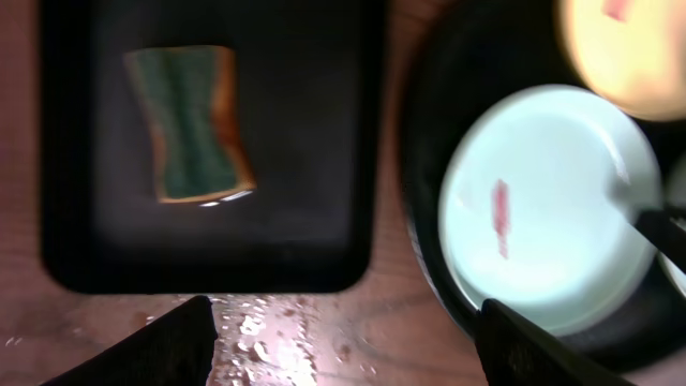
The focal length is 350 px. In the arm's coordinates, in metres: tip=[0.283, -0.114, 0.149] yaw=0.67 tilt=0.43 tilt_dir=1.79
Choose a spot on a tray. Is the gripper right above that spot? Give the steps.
Tray: at (282, 240)
Spot straight below the gripper: (301, 224)
Error right in the picture ≈ -0.013 m
Error up in the picture ≈ -0.011 m
Picture right, in the arm's axes = (cos(yaw), sin(yaw)) = (cos(0.67), sin(0.67)) = (0.784, 0.621)
Picture up, in the arm's axes = (-sin(yaw), cos(yaw)) = (-0.621, 0.784)
Move = error right × picture right + error up × picture up = -0.013 × (0.784, 0.621) + (-0.011) × (-0.621, 0.784) = (-0.003, -0.017) m
Goal = tip + move = (0.283, -0.114) + (-0.003, -0.017) = (0.280, -0.131) m
Distance to move = √((-0.003)² + (-0.017)²) = 0.017 m
Lined up (within 0.02 m)? 0.017 < 0.02, so yes
